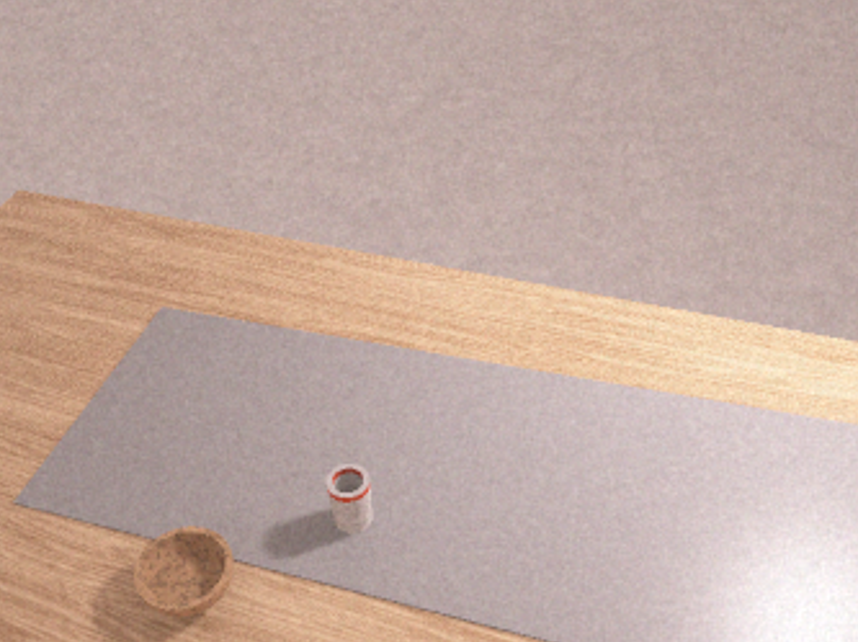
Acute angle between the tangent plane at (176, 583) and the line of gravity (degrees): 90°
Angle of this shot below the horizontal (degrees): 40°
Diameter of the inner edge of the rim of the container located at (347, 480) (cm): 2.2 cm
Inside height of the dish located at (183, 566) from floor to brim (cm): 1.6 cm
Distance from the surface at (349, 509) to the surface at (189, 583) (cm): 11.9 cm
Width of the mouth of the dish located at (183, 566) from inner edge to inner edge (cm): 5.8 cm
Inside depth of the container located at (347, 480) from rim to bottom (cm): 3.6 cm
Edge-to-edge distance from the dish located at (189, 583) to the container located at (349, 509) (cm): 7.5 cm
